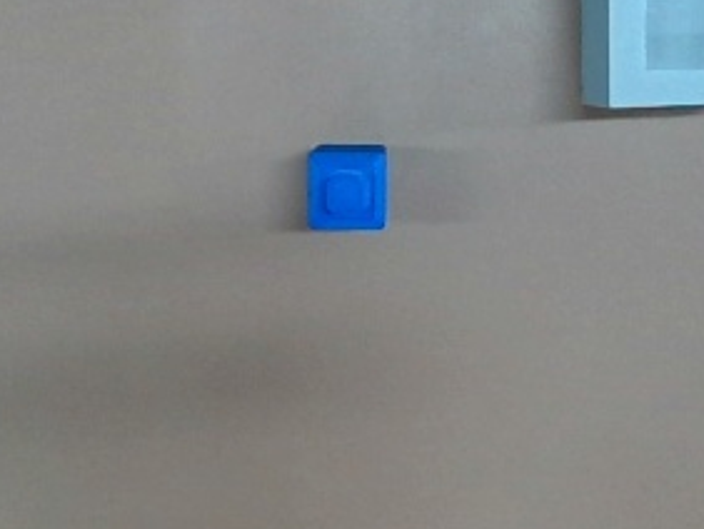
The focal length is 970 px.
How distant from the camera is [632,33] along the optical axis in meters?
0.530

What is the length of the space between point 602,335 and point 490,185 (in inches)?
4.94

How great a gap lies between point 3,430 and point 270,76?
30.5cm

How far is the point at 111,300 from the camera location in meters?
0.650

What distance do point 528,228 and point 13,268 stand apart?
0.344m

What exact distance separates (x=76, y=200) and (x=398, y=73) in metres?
0.229

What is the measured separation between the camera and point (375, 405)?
2.153ft

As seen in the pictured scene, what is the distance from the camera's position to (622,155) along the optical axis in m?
0.620

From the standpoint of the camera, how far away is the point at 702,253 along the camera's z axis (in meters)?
0.629

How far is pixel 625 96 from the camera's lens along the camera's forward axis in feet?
1.755

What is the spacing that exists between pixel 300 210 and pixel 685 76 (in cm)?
25.3

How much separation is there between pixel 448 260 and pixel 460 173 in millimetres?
58

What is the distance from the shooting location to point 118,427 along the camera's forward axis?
2.184 feet

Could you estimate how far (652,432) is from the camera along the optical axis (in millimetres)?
653

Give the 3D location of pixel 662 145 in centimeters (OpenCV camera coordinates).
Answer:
(20.1, -7.7, 61.8)

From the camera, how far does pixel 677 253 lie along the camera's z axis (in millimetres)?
630

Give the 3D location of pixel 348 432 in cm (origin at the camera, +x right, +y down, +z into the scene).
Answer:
(-0.2, 11.3, 66.1)

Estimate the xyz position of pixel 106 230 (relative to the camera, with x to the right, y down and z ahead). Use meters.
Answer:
(-0.164, -0.023, 0.641)
